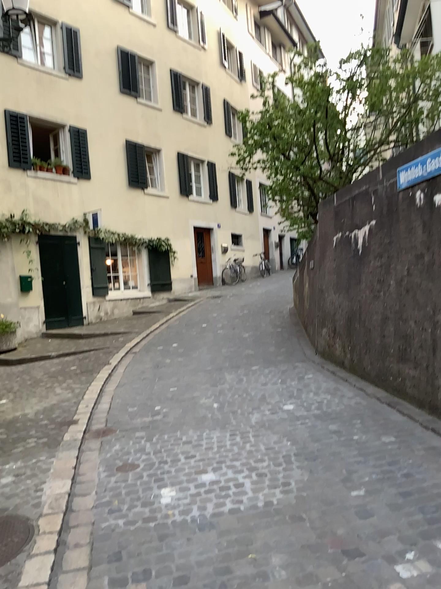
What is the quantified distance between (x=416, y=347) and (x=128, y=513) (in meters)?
2.80

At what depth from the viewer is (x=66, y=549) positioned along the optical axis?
2590mm

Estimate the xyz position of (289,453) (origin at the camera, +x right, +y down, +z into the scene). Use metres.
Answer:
(0.49, 1.16, 3.56)

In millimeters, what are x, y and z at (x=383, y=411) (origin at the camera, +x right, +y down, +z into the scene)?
(1406, 1030, 4246)

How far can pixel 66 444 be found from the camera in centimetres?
415

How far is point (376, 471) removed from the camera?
3.15m

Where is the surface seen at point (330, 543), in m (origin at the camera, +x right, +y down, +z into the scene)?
(0.54, 1.23, 2.42)

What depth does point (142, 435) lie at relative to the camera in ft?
13.9

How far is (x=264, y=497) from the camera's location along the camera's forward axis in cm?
295

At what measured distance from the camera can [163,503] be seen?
299cm

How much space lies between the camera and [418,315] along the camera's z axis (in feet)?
14.2

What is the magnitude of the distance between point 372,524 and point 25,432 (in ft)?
10.5

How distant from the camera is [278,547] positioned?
7.95 feet

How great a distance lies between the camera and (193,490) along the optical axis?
3.13m
